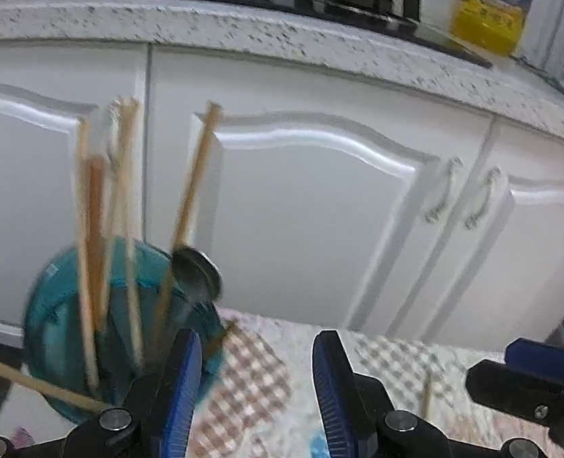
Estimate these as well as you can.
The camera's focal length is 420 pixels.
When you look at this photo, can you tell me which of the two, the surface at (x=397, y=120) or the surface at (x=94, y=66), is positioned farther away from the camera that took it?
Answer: Of the two, the surface at (x=397, y=120) and the surface at (x=94, y=66), the farther is the surface at (x=397, y=120).
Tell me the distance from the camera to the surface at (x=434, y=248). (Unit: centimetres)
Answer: Judging by eye, the surface at (x=434, y=248) is 63.1 centimetres from the camera.
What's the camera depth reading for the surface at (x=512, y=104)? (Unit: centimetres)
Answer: Relative to the camera, the surface at (x=512, y=104) sits at a depth of 45.7 centimetres.
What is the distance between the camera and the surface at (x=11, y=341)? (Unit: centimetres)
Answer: The surface at (x=11, y=341) is at a depth of 74.2 centimetres.
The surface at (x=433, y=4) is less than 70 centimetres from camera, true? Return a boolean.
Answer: false
